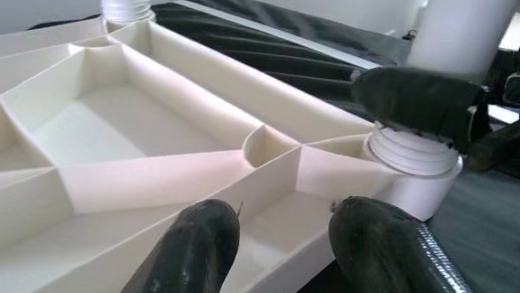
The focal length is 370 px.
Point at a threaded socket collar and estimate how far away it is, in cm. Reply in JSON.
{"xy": [410, 154], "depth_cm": 18.2}
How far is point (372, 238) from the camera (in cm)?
7.5
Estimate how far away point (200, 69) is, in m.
0.299
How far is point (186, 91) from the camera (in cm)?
25.8
